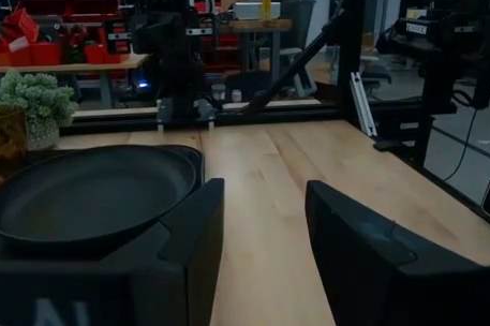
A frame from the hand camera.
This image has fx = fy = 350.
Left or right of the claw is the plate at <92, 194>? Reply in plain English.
Should be left.
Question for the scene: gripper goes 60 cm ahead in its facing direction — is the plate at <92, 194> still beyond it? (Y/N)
N
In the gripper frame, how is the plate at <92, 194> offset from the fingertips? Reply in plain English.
Move 21.1 cm to the left, 17.7 cm down and 31.9 cm forward.
